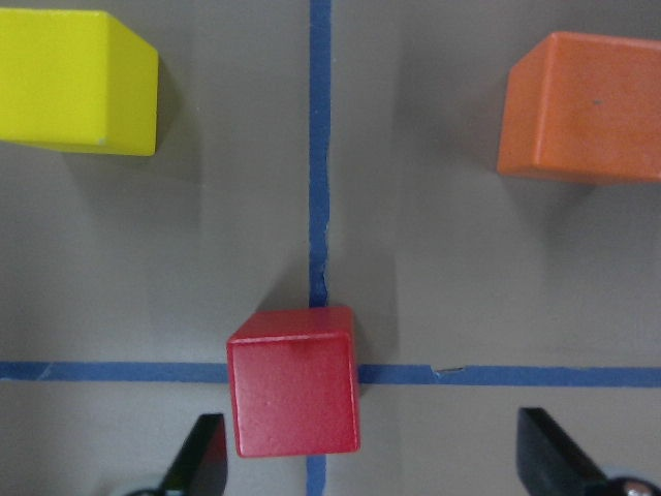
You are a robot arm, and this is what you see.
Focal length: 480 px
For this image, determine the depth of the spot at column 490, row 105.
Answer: 22.0 centimeters
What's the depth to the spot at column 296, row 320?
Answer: 20.7 centimeters
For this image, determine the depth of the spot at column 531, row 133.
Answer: 17.9 centimeters
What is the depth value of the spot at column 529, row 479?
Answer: 13.7 centimeters
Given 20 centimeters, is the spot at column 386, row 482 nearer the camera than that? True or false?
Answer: false
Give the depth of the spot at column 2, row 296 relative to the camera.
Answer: 23.8 centimeters
